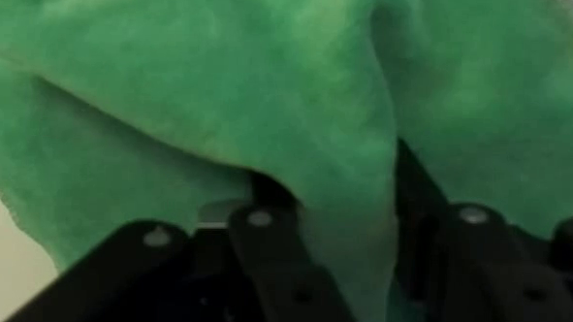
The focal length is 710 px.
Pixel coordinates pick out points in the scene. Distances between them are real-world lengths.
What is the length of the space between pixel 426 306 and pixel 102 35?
0.273 feet

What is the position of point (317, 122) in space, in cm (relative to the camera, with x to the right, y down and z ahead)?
(0.6, -0.8, 14.6)

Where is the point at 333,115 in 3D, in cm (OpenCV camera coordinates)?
(0.9, -0.9, 14.6)

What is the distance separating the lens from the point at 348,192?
0.490 ft

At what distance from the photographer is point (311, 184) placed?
0.480ft

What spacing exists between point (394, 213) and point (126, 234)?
2.46 inches

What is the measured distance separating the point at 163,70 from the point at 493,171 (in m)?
0.081

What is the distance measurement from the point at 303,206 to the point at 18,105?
0.064m

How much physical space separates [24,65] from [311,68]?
58mm

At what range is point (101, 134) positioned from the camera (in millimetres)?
149

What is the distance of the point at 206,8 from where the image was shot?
13.7 cm

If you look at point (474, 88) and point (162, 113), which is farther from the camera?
point (474, 88)

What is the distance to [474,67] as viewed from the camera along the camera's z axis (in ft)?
0.525

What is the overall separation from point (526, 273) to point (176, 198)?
0.258 feet

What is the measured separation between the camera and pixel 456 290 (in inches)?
4.98

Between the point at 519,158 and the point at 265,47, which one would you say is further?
the point at 519,158

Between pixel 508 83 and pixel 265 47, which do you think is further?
pixel 508 83

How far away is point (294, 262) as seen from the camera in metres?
0.110

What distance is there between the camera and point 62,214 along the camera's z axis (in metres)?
0.157

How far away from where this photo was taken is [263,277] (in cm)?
10.3

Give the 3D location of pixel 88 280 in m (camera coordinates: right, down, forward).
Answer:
(-0.030, 0.018, 0.107)
